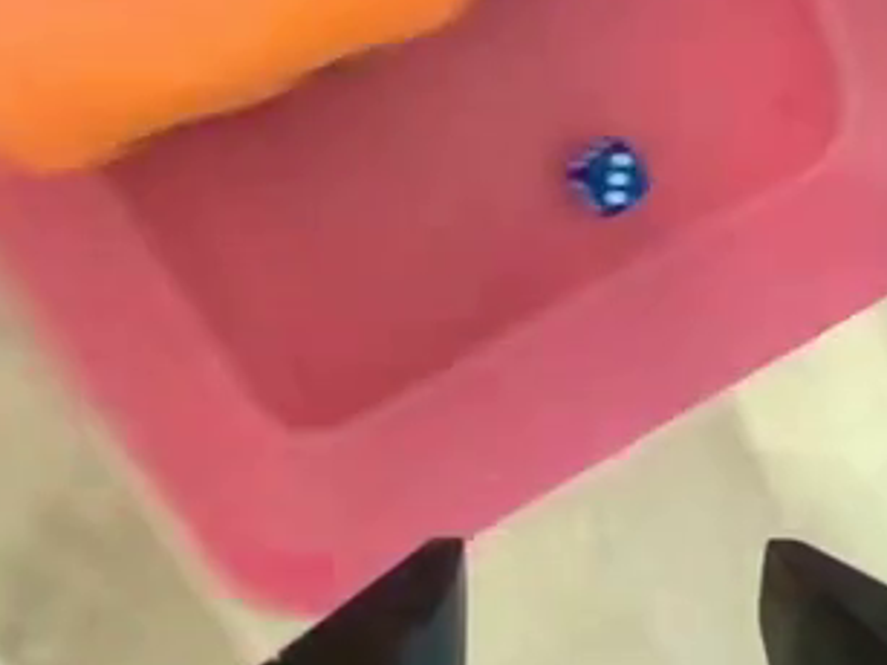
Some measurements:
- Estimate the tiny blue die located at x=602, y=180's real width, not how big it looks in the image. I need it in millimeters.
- 18 millimetres
